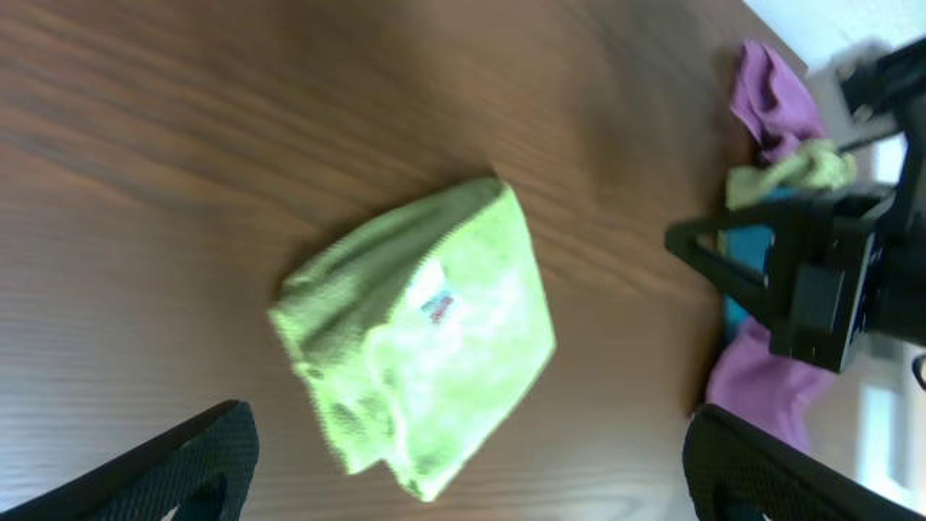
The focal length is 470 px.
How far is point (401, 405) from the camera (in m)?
0.24
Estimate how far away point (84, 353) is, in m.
0.19
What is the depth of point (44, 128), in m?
0.18
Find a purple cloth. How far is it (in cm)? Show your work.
Pixel: (773, 106)
Edges: (742, 59), (798, 143)
Size in pixels = √((798 - 742)² + (143 - 59)²) = 101 px
Real size ≈ 11.3 cm
Depth = focal length × real size / size in pixels = 470 × 11.3 / 101 = 52.6 cm
